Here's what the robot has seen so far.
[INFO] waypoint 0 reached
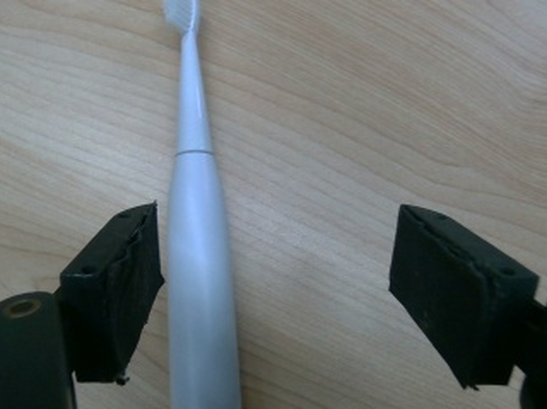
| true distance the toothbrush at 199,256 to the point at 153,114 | 7.1 cm |
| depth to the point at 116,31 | 17.0 cm |
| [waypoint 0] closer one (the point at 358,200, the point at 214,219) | the point at 214,219 |
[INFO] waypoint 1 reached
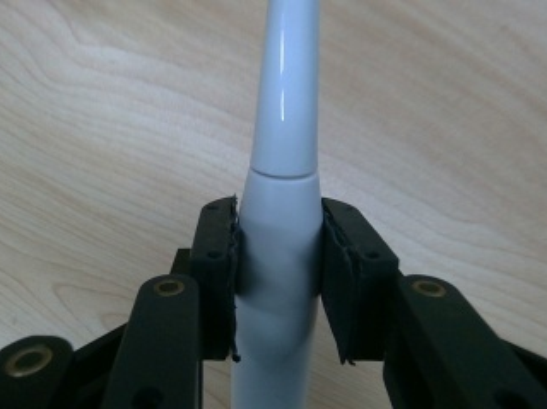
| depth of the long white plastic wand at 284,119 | 7.8 cm |
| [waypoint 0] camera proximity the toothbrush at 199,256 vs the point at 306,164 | the toothbrush at 199,256 |
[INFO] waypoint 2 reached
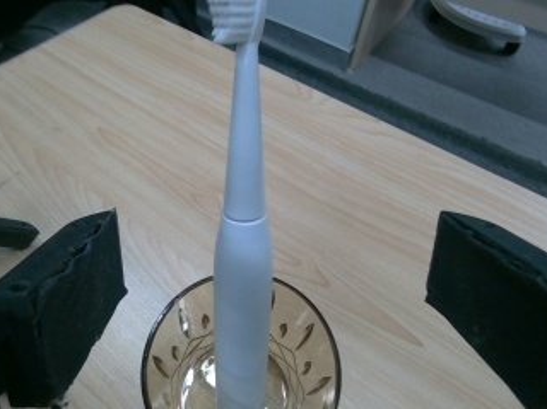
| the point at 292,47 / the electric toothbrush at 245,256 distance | 147.5 cm |
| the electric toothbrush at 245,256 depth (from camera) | 13.0 cm |
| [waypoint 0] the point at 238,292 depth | 15.2 cm |
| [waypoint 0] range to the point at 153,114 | 16.4 cm |
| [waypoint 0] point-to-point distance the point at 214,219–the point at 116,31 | 10.6 cm |
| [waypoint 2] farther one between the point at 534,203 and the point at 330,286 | the point at 534,203 |
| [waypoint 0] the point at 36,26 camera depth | 16.6 cm |
